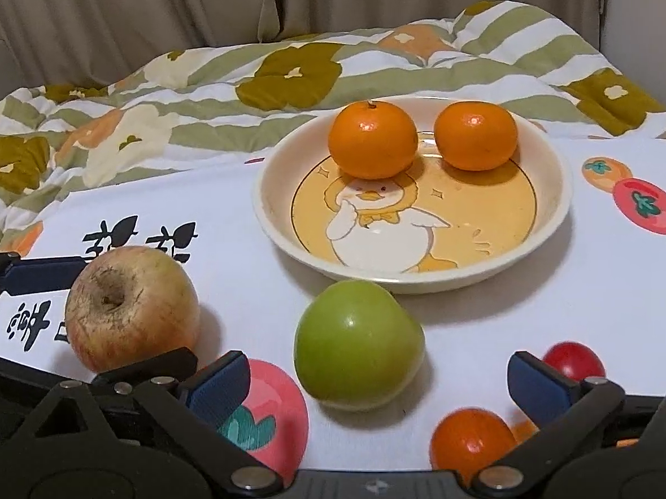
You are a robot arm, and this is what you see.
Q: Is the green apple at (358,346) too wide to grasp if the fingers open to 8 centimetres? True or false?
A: False
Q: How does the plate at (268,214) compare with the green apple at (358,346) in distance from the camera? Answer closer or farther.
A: farther
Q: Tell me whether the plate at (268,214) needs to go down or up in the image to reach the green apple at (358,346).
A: down
